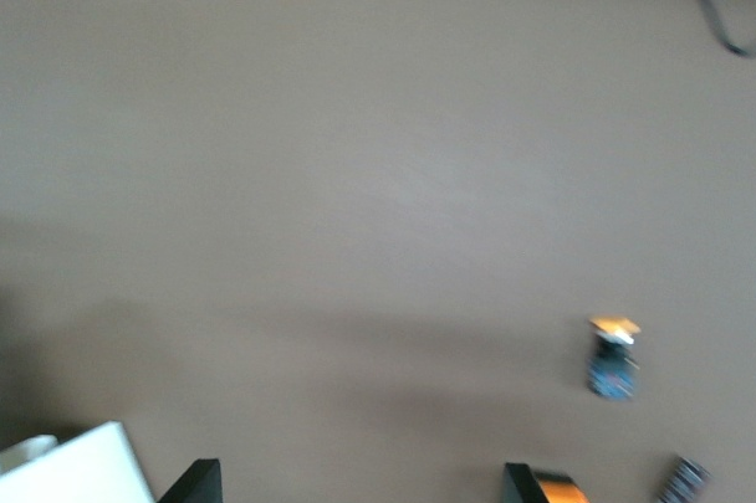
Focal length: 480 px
Hey, is the cube at (568, 499) within 10 in of your fingertips right now?
[A] Yes [B] No
Answer:
B
